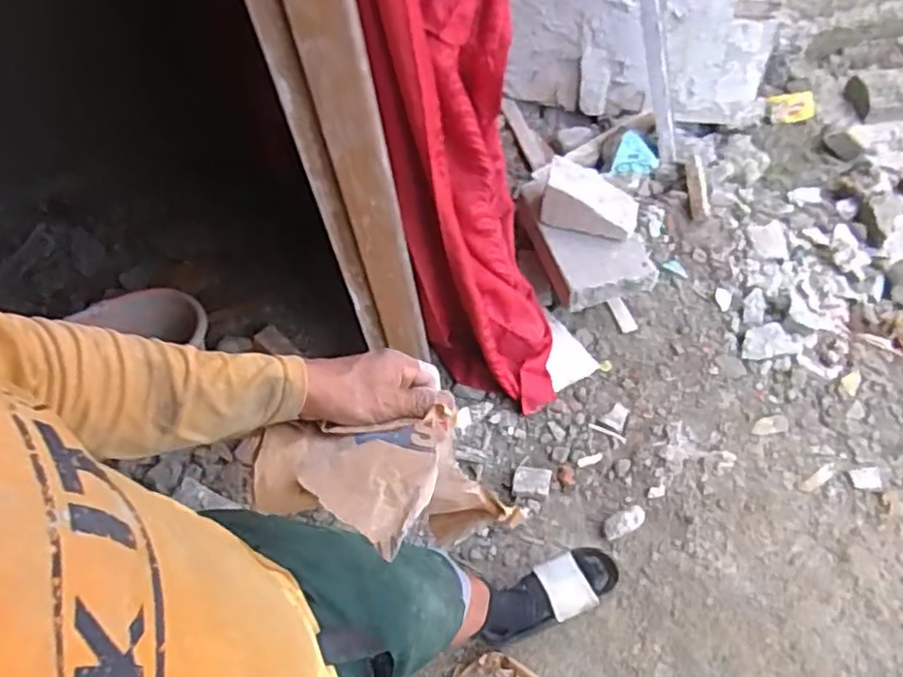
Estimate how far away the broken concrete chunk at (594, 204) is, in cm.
144.5
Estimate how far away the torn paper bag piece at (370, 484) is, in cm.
51.9
